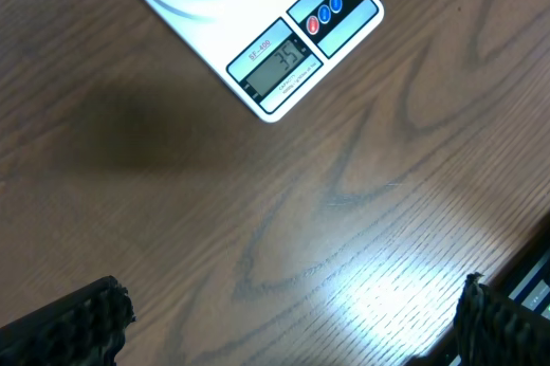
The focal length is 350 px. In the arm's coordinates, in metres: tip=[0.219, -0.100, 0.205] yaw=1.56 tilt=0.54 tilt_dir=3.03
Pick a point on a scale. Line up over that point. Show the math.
Scale: pixel (273, 37)
Spot straight below the gripper: (280, 237)
Gap right in the image ≈ -0.009 m
Gap up in the image ≈ 0.173 m
Image right, in the arm's axes = (cos(yaw), sin(yaw)) = (cos(1.56), sin(1.56)) = (0.011, 1.000)
Image up, in the arm's axes = (-sin(yaw), cos(yaw)) = (-1.000, 0.011)
Move = gap right × image right + gap up × image up = -0.009 × (0.011, 1.000) + 0.173 × (-1.000, 0.011) = (-0.173, -0.007) m
Target = tip + move = (0.219, -0.100) + (-0.173, -0.007) = (0.046, -0.107) m
Length of the move = √((-0.173)² + (-0.007)²) = 0.173 m
Lined up to begin with (within 0.02 m)? 0.173 ≥ 0.02, so no
